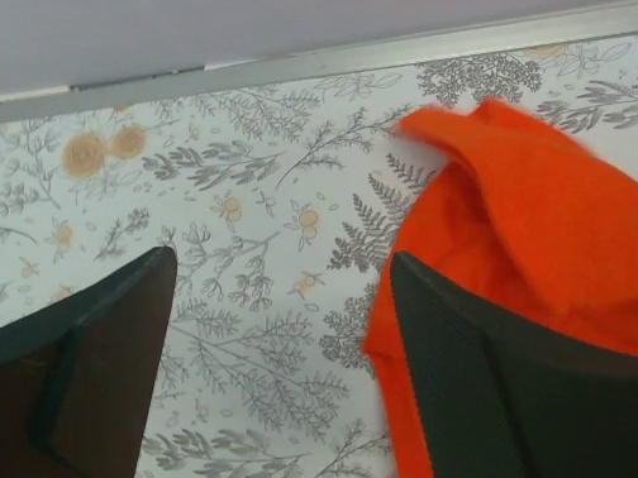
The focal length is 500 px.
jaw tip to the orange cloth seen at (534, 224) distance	19 cm
